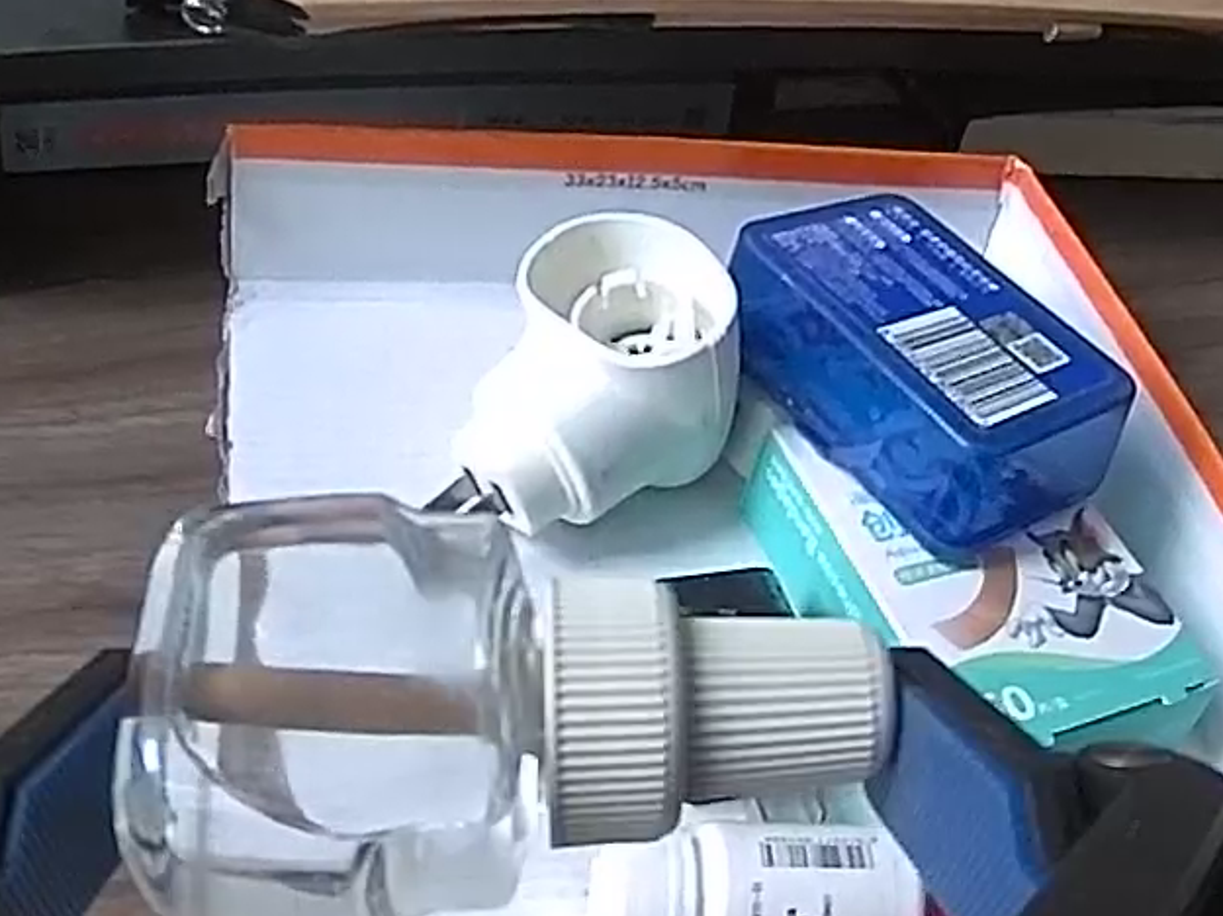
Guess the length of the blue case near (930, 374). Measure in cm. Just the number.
10.0

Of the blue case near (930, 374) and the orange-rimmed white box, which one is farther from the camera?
orange-rimmed white box

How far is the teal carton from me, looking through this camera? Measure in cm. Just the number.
29.4

